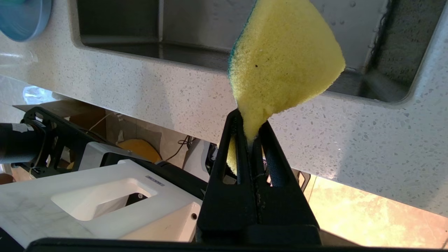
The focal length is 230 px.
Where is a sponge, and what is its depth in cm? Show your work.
Position in the image: (287, 62)
Edge pixels: (245, 25), (301, 102)
Span in the image = √((301 − 245)² + (102 − 25)²) = 95 px
Physical span ≈ 4.3 cm
Depth = focal length × physical span / span in the image = 230 × 4.3 / 95 = 10.4 cm
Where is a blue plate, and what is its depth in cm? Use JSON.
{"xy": [25, 16], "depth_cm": 45.8}
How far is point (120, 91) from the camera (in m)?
0.40
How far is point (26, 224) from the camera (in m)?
0.22
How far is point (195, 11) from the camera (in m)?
0.54
